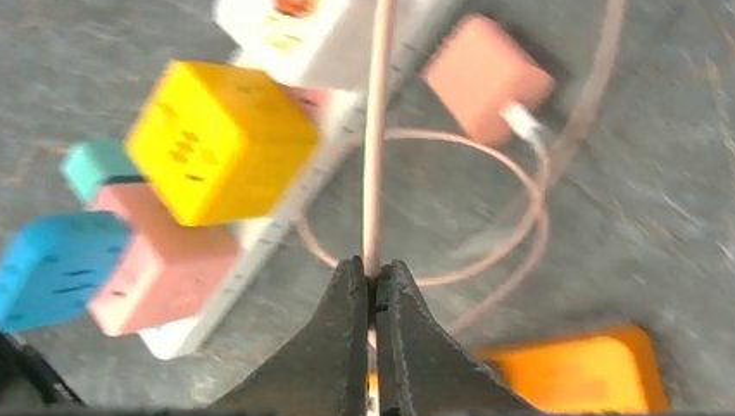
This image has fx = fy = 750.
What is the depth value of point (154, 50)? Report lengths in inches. I'd say 19.2 inches.
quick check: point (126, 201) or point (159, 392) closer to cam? Point (126, 201) is nearer.
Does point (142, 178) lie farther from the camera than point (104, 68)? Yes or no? No.
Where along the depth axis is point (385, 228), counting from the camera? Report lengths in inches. About 15.7 inches.
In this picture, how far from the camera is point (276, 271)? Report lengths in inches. That's 17.4 inches.
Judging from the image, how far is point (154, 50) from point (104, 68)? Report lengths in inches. It comes to 2.0 inches.
